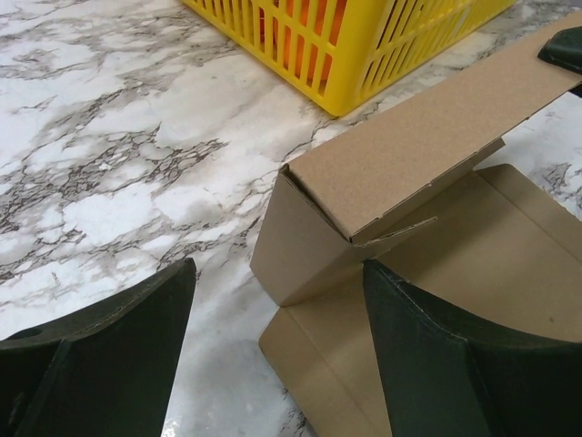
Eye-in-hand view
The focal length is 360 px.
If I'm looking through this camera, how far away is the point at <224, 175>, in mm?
Around 268 mm.
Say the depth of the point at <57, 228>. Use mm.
Around 230 mm.
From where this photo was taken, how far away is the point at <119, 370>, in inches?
Around 3.6 in.
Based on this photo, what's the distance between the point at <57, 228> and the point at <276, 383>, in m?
Around 0.171 m.
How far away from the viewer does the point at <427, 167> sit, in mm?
Around 107 mm.
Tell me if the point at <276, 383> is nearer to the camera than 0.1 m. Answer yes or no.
No.
